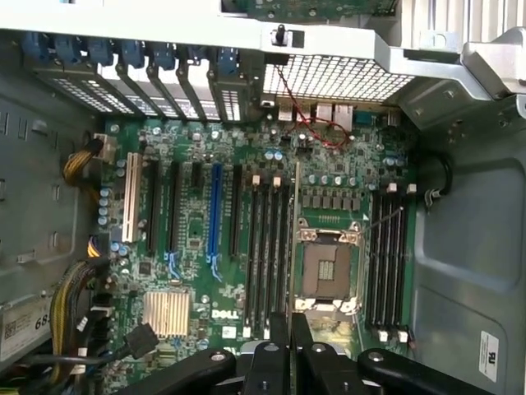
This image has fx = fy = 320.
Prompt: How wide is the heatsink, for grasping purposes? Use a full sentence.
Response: To fit around the heatsink, the fingers should spread 4.5 centimeters.

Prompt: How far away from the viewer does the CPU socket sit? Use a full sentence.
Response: Seen from the camera, the CPU socket lies at a depth of 33.1 centimeters.

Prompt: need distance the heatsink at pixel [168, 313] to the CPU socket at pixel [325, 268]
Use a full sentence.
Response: Between the heatsink and the CPU socket, the distance is 16.3 centimeters.

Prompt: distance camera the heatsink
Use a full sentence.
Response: The camera is separated from the heatsink by 31.7 centimeters.

